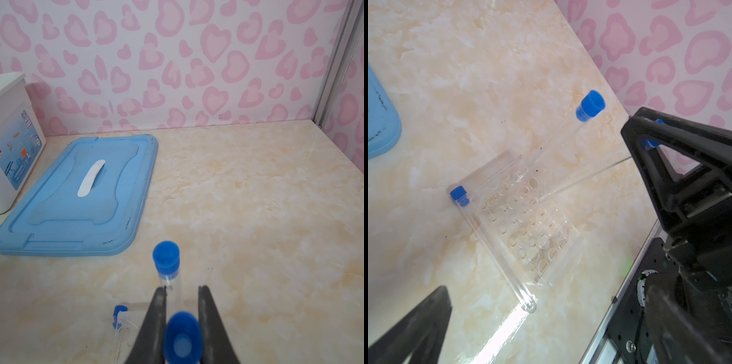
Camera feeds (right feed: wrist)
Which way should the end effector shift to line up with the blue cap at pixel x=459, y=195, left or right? left
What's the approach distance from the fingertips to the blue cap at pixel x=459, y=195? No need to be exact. about 14 centimeters
